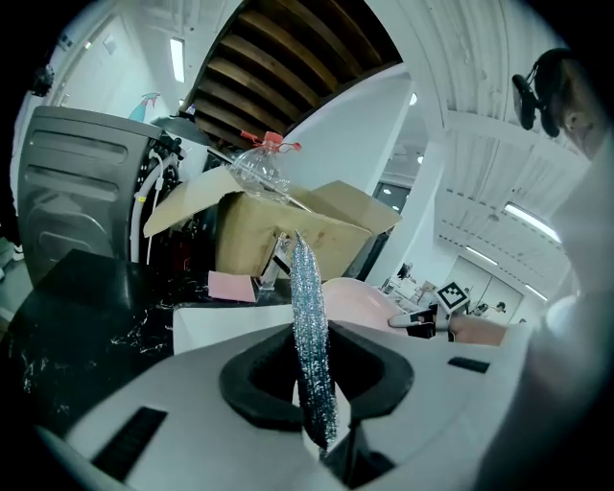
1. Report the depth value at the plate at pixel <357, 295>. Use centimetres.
approximately 35.4 centimeters
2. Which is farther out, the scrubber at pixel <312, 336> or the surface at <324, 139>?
the surface at <324, 139>
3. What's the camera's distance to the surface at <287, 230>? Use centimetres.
approximately 39.4 centimeters
